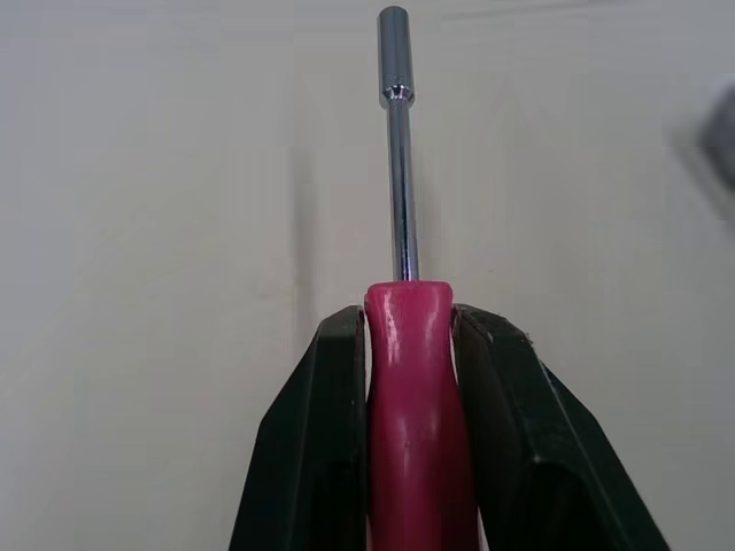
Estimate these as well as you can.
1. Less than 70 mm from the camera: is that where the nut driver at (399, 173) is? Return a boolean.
False
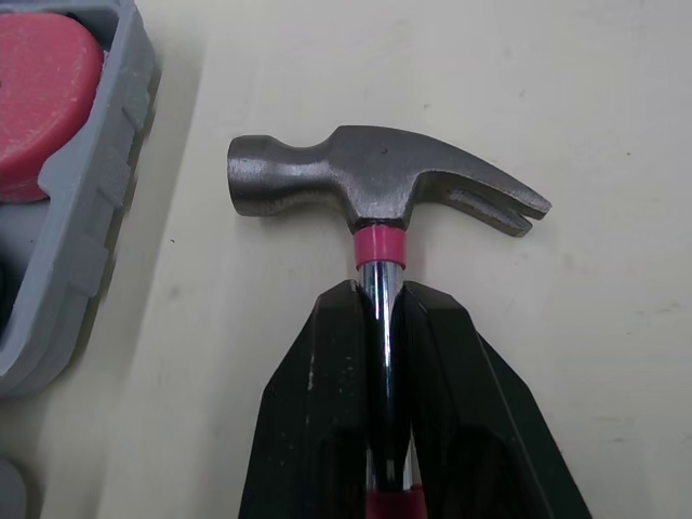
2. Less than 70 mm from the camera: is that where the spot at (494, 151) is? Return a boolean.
False
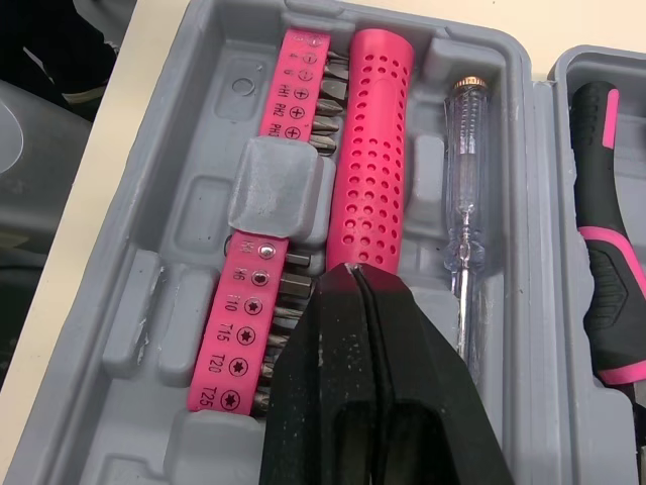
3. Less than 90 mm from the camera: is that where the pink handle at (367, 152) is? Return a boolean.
False
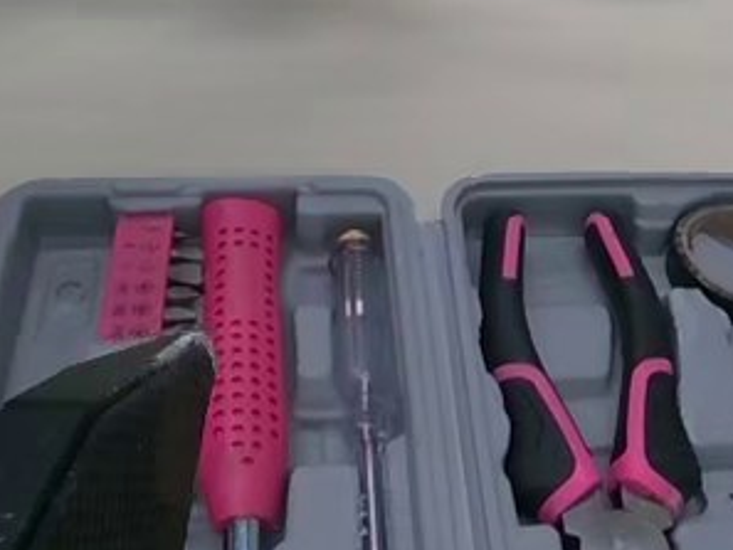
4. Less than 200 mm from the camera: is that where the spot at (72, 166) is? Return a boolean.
False
